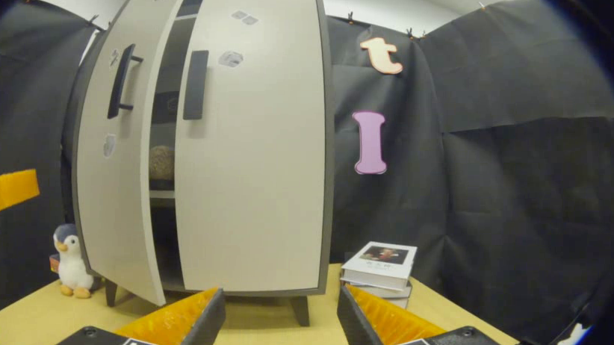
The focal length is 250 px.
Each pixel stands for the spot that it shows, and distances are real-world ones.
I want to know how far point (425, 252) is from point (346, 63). Taking depth into account, point (425, 252) and point (346, 63) are 1059 mm apart.
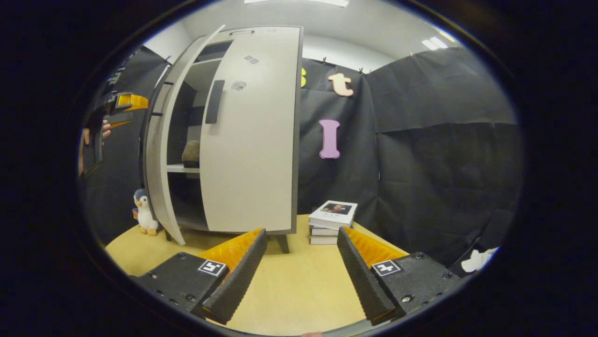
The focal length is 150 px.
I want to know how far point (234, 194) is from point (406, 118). Taking depth into account, point (234, 194) and point (406, 118) are 1082 mm apart.
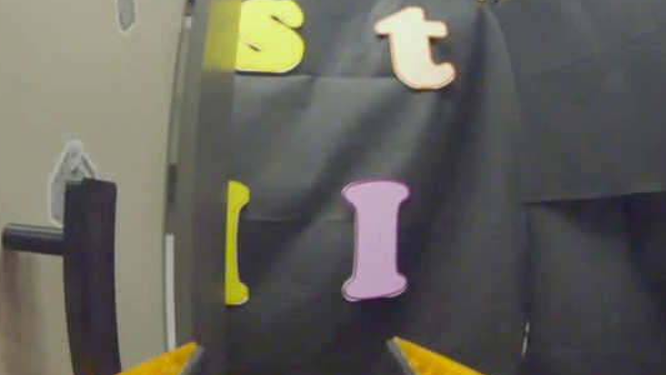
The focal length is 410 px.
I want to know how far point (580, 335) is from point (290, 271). Taking depth into account, point (580, 335) and point (290, 271) are 704 mm apart.
